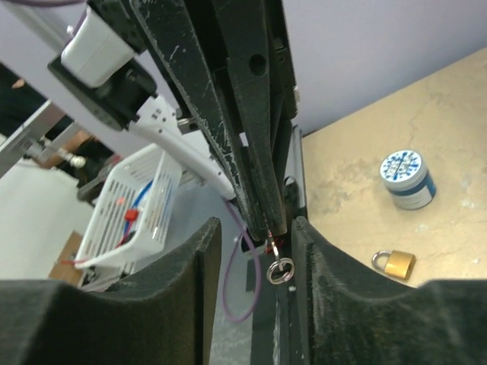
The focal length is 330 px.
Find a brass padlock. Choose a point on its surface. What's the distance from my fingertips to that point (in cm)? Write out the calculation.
Where the fingertips would meet: pixel (256, 221), depth ~ 15.0 cm
Brass padlock: pixel (400, 261), depth ~ 45.4 cm
Forward = object depth - fingertip depth = 45.4 - 15.0 = 30.4 cm
Right of the fingertips ~ 19.5 cm
Down from the fingertips ~ 8.7 cm
Distance = sqrt(forward**2 + right**2 + down**2) = sqrt(30.4**2 + 19.5**2 + 8.7**2) = 37.1 cm
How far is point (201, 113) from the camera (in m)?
0.15
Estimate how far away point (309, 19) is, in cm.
63.6
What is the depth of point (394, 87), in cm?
72.2
